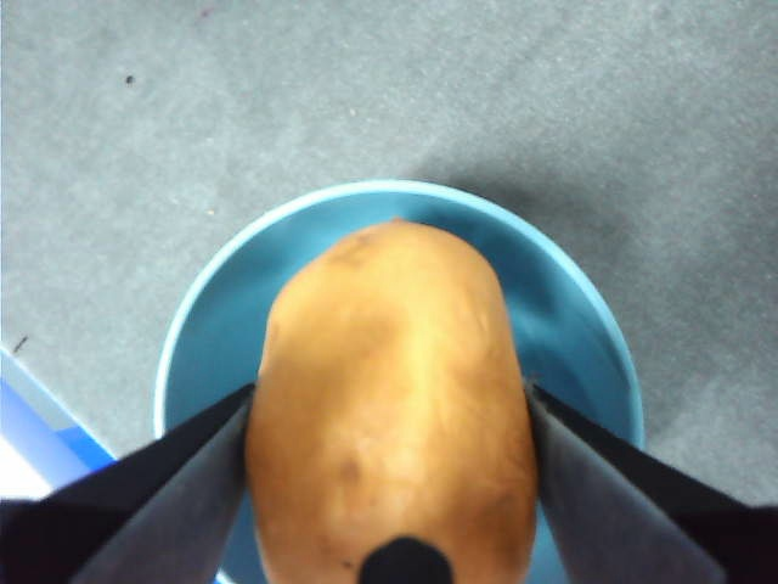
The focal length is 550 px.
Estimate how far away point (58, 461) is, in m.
0.213
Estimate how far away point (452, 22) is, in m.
0.185
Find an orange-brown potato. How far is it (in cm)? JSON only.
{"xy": [390, 432], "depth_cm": 8.8}
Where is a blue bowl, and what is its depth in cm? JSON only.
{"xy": [571, 346], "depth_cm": 15.3}
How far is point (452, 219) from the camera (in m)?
0.139
